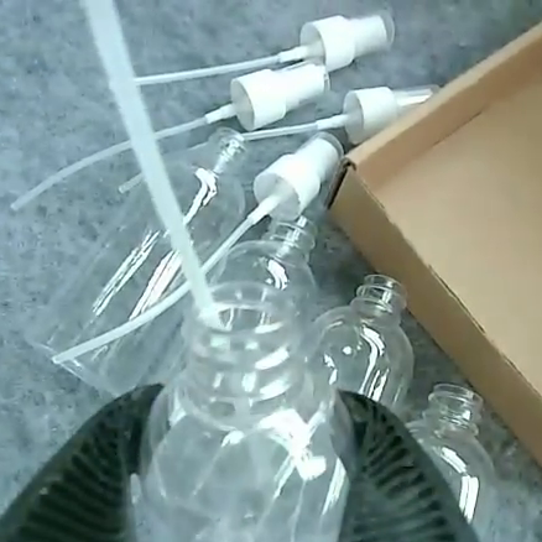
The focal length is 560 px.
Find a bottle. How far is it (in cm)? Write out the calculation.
Location: (245, 457)
Edges: (144, 438), (352, 438)
Apparent size = 352 - 144 = 208 px
True size ≈ 4.1 cm
Distance from the camera = focal length × true size / apparent size = 560 × 4.1 / 208 = 11.0 cm
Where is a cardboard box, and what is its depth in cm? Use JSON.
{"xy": [499, 198], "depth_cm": 25.2}
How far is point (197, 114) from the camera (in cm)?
25.4
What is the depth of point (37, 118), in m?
0.246
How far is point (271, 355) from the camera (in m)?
0.109
